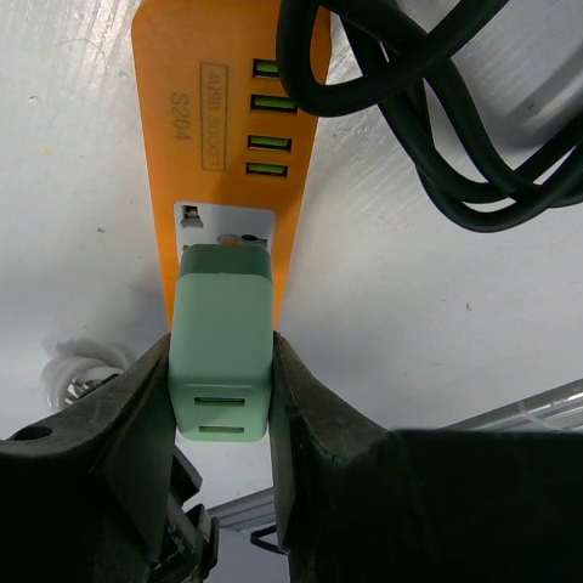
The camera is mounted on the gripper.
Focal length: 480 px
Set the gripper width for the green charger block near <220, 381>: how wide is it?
26mm.
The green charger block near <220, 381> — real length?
55mm.
